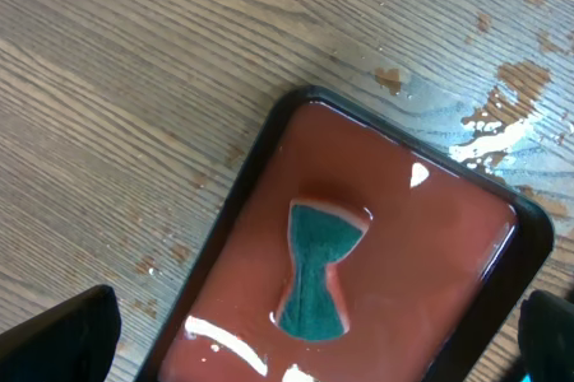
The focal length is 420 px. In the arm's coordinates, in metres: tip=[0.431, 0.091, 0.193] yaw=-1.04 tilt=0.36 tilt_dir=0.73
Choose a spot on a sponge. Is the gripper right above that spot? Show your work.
Sponge: pixel (325, 226)
Going straight down, the gripper lands at: (340, 183)
Gap right in the picture ~ -0.008 m
Gap up in the picture ~ -0.023 m
Picture right, in the arm's axes = (cos(yaw), sin(yaw)) = (cos(-1.04), sin(-1.04)) = (0.506, -0.862)
Picture up, in the arm's axes = (-sin(yaw), cos(yaw)) = (0.862, 0.506)
Move = gap right * picture right + gap up * picture up = -0.008 * (0.506, -0.862) + (-0.023) * (0.862, 0.506) = (-0.024, -0.005) m
Target = tip + move = (0.431, 0.091) + (-0.024, -0.005) = (0.407, 0.086) m
Distance to move = sqrt((-0.024)**2 + (-0.005)**2) = 0.025 m
Lined up (within 0.02 m)? 0.025 >= 0.02, so no
